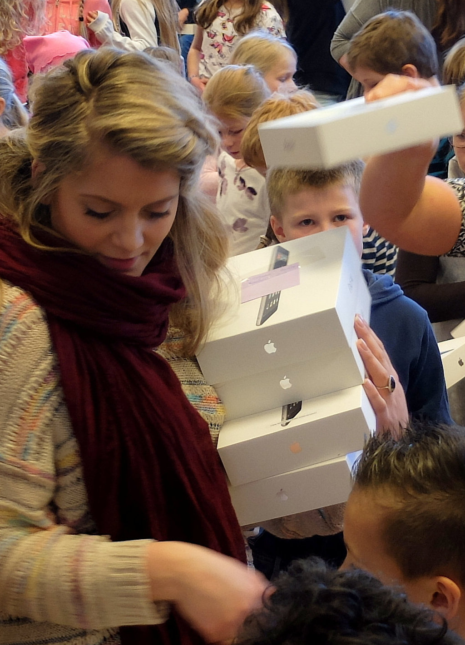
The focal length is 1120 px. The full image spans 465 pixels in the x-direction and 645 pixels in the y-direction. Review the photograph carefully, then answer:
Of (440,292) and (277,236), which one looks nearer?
(277,236)

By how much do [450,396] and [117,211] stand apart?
5.32 ft

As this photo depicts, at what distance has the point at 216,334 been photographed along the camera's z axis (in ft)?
5.86

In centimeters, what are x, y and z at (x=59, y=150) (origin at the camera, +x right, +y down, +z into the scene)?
(-23, -22, 147)

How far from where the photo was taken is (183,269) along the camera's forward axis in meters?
1.67

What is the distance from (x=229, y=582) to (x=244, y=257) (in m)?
0.86

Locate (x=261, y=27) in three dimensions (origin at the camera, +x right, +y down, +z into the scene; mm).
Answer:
(148, -1507, 5830)

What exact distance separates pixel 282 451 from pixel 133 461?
32cm

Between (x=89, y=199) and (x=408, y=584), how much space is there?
0.70 m

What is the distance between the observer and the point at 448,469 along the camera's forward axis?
64.9 inches

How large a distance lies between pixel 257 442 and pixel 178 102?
543 millimetres

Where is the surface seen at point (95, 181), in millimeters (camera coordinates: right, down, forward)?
(-177, -181, 1452)

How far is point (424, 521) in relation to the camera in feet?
5.21

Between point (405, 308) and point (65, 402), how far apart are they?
944 millimetres

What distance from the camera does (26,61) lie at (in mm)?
5020

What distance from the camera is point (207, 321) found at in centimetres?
176

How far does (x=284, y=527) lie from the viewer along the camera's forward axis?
6.29 feet

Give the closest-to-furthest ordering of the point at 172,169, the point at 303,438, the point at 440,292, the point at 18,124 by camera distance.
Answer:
the point at 172,169, the point at 303,438, the point at 440,292, the point at 18,124

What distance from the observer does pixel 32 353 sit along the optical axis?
1471 mm

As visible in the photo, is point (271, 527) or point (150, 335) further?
point (271, 527)

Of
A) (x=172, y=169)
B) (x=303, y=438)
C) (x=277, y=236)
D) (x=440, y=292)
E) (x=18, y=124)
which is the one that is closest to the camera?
(x=172, y=169)

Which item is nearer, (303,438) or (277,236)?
(303,438)

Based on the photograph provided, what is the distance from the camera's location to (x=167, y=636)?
5.11 ft
